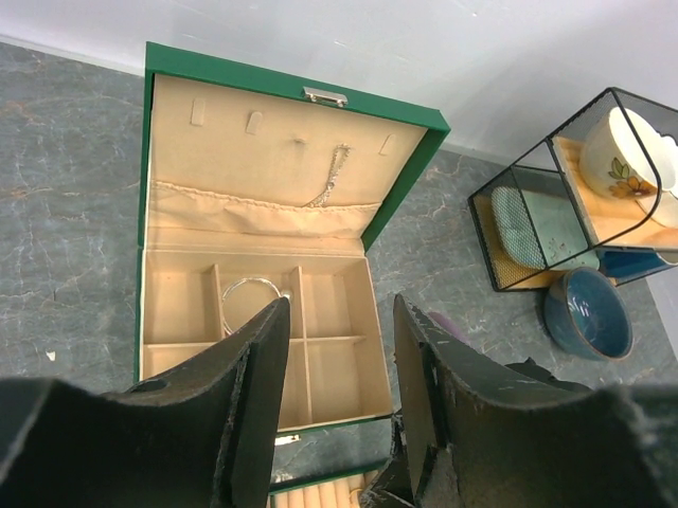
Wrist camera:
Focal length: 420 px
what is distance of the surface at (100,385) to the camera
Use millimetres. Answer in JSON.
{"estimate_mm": 358}
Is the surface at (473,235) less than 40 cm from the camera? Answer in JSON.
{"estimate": false}
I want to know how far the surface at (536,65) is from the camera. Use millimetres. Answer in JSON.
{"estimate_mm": 581}
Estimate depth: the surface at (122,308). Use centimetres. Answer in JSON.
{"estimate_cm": 38.7}
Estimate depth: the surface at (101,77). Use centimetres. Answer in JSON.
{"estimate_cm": 46.7}
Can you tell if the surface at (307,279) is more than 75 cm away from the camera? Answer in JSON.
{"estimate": false}
